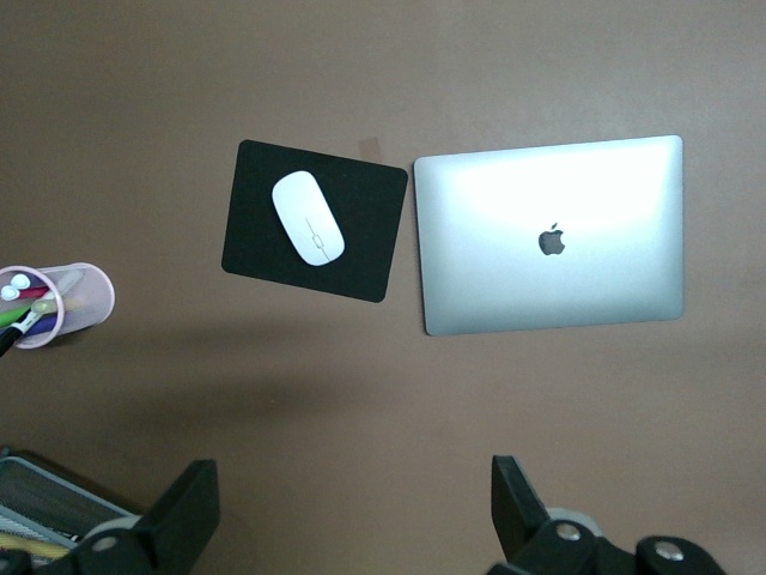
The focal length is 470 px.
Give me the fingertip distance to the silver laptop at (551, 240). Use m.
0.442 m
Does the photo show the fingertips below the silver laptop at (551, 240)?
yes
